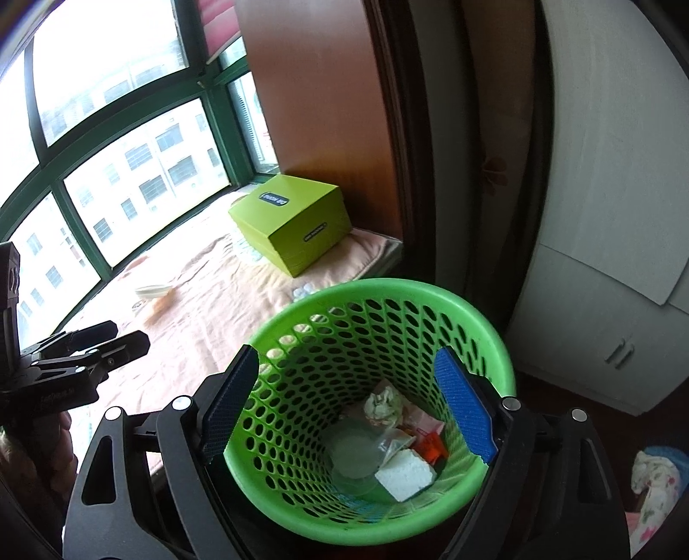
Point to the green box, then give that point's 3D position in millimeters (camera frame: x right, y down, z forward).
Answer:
(293, 224), at (-76, -78, 373)

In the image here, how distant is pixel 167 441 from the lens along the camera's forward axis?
5.0 centimetres

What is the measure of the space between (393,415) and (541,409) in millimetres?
682

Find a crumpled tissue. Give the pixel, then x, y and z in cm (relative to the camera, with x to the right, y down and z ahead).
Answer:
(383,406), at (5.0, 17.5, 33.1)

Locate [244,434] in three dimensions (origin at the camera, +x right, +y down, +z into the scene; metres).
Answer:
(-0.097, 0.148, 0.208)

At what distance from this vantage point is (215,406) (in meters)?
0.072

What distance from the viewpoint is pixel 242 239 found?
56.4cm

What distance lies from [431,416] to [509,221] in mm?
506

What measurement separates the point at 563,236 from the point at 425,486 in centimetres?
50.1

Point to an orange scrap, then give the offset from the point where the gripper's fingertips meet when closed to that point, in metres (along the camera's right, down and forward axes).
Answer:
[431,448], offset (0.116, 0.199, 0.172)

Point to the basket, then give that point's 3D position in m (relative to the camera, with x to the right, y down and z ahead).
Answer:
(473, 310), at (0.124, 0.031, 0.238)

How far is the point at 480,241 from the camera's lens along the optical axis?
2.208ft

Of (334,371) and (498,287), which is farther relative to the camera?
(498,287)

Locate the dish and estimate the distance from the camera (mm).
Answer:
(153, 290), 418 mm

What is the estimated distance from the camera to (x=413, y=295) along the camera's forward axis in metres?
0.289

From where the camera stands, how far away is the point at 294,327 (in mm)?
311

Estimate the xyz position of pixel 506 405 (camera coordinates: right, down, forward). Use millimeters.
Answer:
(52, 41, 68)

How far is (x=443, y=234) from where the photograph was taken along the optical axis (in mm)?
506

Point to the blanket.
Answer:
(215,302)

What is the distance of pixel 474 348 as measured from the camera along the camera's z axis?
0.234 m

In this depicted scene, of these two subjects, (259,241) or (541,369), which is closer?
(259,241)

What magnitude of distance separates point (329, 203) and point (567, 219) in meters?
0.450

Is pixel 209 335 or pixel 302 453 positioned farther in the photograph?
pixel 209 335
